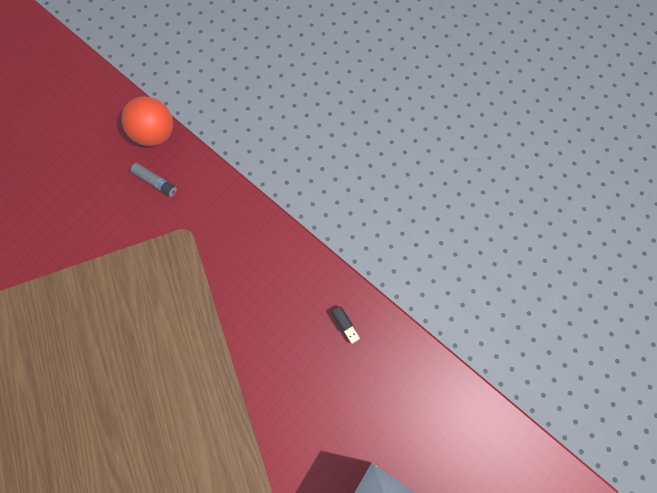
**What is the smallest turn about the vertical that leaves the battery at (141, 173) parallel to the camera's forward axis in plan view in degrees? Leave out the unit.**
58

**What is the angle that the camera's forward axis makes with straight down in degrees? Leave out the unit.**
13

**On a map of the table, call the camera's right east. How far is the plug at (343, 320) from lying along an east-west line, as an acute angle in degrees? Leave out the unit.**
58

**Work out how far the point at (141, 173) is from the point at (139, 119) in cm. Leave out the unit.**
4.9

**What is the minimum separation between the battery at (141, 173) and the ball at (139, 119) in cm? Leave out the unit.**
1.7

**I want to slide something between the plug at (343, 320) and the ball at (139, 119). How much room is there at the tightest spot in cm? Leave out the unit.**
21.5

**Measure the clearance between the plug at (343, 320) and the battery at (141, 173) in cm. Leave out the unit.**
17.8

